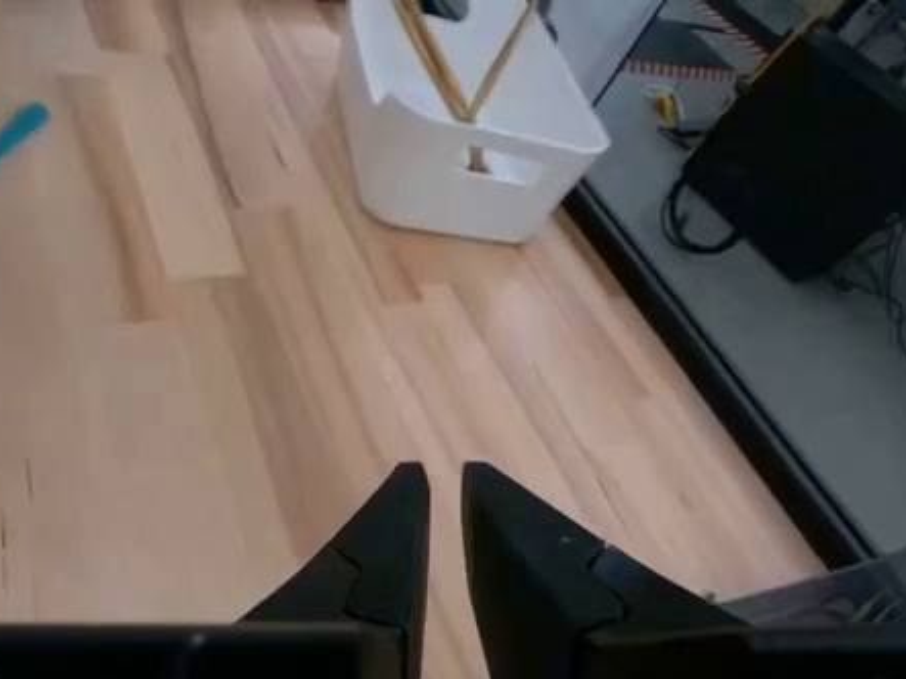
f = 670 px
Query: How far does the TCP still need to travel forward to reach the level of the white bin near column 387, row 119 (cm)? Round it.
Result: 29 cm
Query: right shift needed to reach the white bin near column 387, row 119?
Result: No
